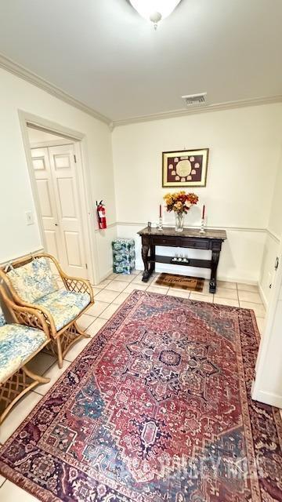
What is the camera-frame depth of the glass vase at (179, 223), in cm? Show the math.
Edge pixels: (179, 212), (180, 232)
Physical span parallel to the image plane: about 29.5 cm
Span in pixels = sqrt((180 - 179)^2 + (232 - 212)^2) = 20 px
Focal length: about 200 px
Distance from the camera = focal length * physical span / span in pixels = 200 * 29.5 / 20 = 295.0 cm
